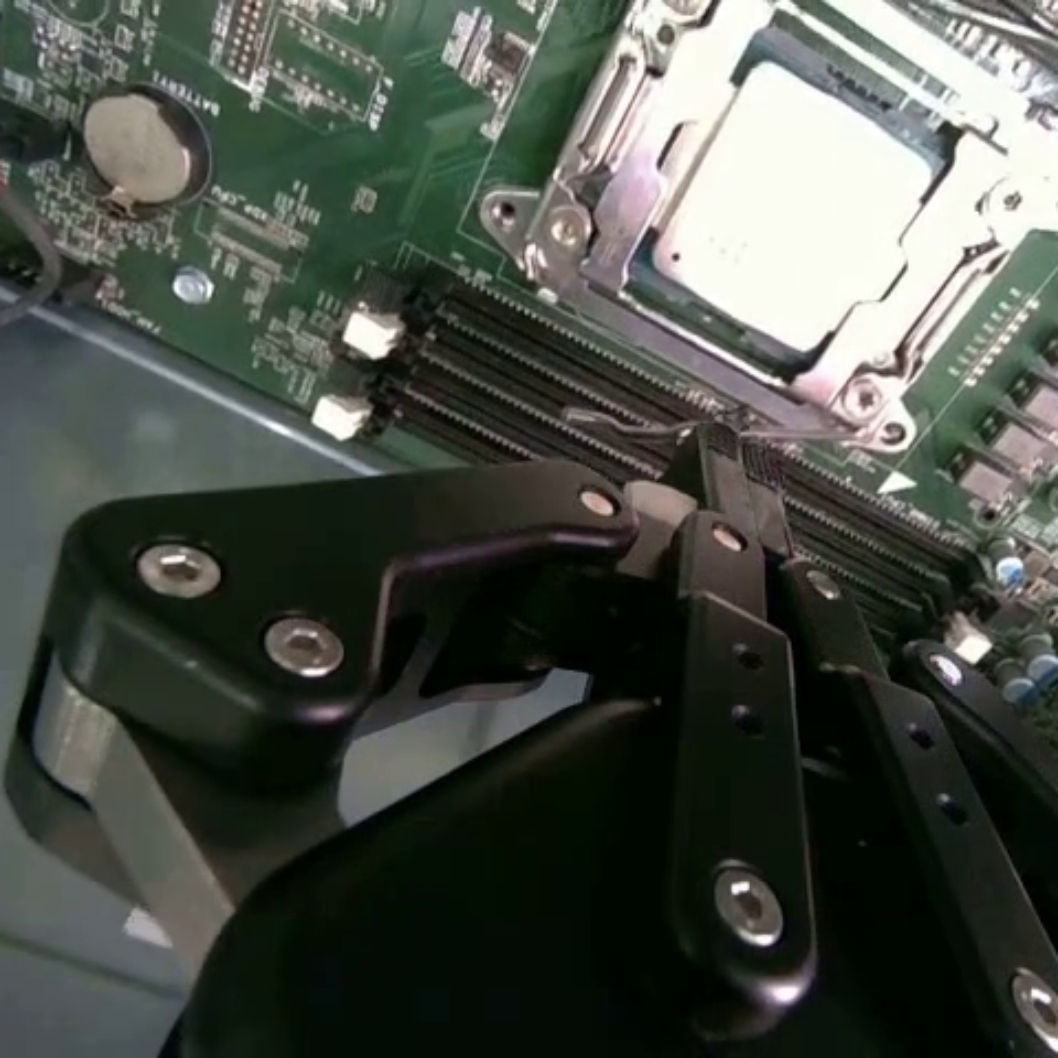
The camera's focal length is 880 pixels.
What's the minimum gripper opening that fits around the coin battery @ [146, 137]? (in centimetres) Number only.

2.4

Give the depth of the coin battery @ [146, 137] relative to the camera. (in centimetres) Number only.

16.3

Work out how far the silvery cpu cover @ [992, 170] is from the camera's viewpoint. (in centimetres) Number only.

15.8

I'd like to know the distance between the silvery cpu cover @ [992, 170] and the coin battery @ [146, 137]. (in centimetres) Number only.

15.8

